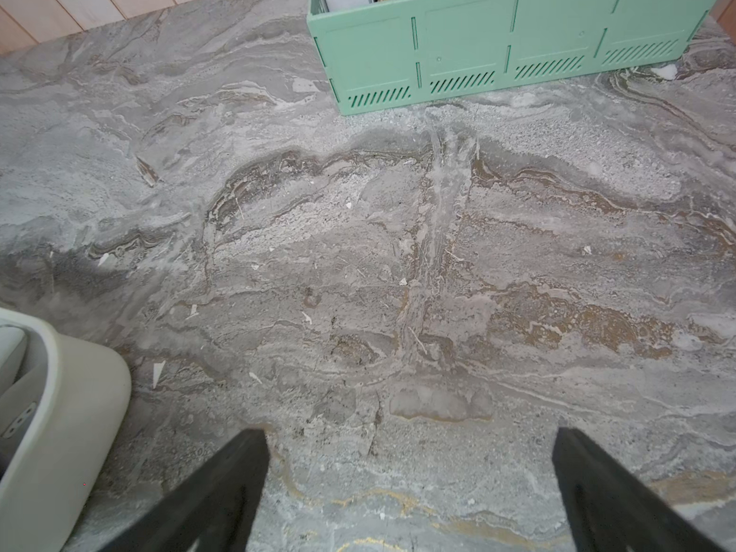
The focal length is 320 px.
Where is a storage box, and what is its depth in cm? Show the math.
Position in the image: (467, 39)
Edges: (317, 50), (684, 50)
Size in the image = 684 − 317 = 367 px
True size ≈ 33.1 cm
Depth = focal length × true size ÷ size in the image = 320 × 33.1 ÷ 367 = 28.9 cm
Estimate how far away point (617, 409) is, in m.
0.204
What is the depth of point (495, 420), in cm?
21.1
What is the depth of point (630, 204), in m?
0.254
